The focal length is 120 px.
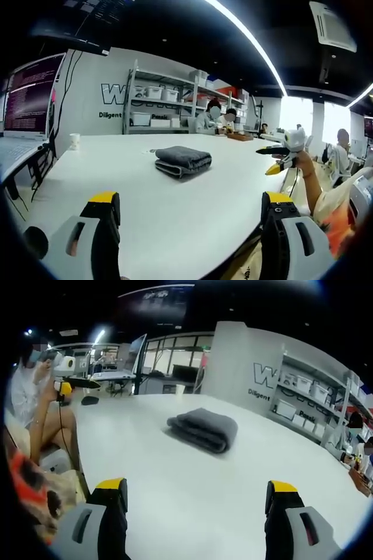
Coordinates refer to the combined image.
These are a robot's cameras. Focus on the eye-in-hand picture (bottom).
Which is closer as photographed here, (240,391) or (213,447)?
(213,447)

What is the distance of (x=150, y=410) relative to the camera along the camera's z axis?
518mm

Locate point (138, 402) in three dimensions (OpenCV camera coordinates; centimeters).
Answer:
(-28.4, -12.1, 59.1)

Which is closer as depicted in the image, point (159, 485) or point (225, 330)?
point (159, 485)

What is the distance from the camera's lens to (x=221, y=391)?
280.3 cm

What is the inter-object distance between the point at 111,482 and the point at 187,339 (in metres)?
4.531

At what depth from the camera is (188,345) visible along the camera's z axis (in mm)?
3544

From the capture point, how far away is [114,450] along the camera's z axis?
238 millimetres

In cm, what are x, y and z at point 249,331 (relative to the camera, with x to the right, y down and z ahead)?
(129.7, -215.7, 201.4)

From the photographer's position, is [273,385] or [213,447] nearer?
[213,447]

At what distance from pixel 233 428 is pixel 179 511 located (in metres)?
0.288

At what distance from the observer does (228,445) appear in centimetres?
29.8

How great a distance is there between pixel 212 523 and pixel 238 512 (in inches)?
2.08

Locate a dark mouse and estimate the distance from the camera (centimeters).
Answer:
[89, 401], 42.2 centimeters

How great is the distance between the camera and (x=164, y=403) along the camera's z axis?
0.669 metres

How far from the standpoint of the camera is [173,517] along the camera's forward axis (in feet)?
0.465

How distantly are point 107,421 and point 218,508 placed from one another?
40.2cm

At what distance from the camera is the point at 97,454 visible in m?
0.205
